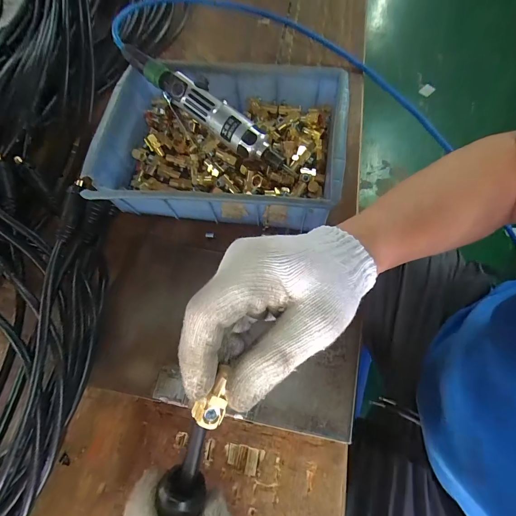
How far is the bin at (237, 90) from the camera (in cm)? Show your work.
Edges: (88, 147), (346, 160)
Physical span ≈ 34.1 cm
Apparent span = sqrt((346 - 88)^2 + (160 - 147)^2) = 258 px
Focal length ≈ 320 px
Depth = focal length * physical span / apparent span = 320 * 34.1 / 258 = 42.3 cm
